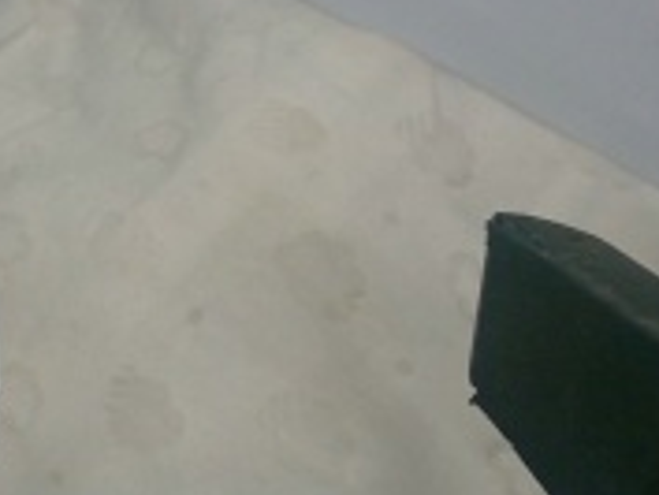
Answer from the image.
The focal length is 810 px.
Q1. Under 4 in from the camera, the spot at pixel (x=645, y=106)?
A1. no

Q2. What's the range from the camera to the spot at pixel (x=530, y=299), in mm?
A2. I'd say 97 mm.

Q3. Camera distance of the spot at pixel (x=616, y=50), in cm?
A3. Its depth is about 21.0 cm.

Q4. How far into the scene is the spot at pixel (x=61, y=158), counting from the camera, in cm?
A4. It's 21.3 cm away.

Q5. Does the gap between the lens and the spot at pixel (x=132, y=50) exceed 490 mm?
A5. no

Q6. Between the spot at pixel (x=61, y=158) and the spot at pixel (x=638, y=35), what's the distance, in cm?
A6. Best guess: 14.7 cm.

